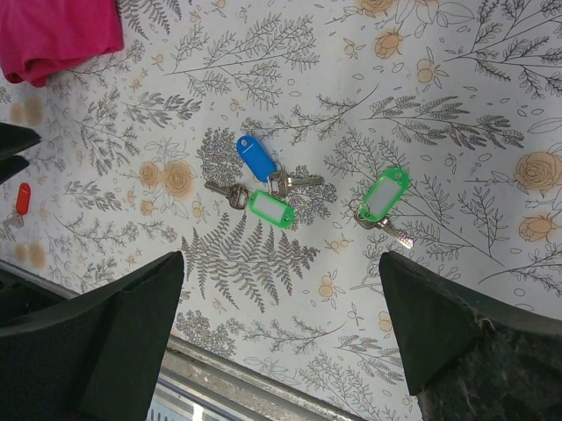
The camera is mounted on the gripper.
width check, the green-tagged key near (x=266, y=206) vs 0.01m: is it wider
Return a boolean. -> True
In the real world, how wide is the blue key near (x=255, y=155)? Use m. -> Roughly 0.020m.
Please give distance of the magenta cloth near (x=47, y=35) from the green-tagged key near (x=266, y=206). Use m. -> Roughly 0.325m.
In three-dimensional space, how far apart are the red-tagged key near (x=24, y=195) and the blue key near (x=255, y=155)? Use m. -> Roughly 0.391m.
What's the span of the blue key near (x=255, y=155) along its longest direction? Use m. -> Roughly 0.042m.
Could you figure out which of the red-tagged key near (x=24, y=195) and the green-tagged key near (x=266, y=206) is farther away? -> The red-tagged key.
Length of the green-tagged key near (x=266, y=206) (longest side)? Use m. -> Roughly 0.049m.
